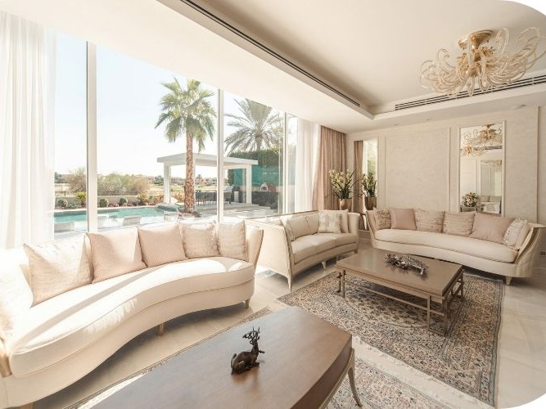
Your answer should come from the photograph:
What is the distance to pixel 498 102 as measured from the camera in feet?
13.0

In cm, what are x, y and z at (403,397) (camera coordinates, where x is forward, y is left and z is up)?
(154, -78, -118)

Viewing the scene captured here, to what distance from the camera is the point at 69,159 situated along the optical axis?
230cm

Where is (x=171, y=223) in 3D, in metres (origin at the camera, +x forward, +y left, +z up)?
(2.67, 1.19, -0.22)

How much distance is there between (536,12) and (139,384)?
13.7 feet

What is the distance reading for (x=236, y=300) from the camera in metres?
2.34

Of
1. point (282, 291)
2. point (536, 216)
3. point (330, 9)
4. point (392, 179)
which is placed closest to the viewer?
point (330, 9)

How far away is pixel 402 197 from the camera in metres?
5.49

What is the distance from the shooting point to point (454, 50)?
3009 mm

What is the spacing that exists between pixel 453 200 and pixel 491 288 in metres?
2.12

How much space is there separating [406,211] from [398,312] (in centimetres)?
280

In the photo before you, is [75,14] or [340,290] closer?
[75,14]

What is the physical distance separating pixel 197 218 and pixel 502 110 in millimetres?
5383

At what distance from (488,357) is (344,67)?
3412 millimetres

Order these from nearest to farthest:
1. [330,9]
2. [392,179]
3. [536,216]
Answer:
[330,9], [536,216], [392,179]

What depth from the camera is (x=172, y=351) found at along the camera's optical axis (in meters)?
1.80

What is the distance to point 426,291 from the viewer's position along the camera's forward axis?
225 cm

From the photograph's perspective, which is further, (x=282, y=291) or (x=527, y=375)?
(x=282, y=291)

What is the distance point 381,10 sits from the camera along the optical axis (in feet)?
7.39

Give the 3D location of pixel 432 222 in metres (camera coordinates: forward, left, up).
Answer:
(4.56, -2.81, -0.31)

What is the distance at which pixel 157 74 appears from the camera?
3017 mm

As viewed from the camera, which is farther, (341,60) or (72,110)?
(341,60)

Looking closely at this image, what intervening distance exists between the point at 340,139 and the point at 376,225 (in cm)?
231
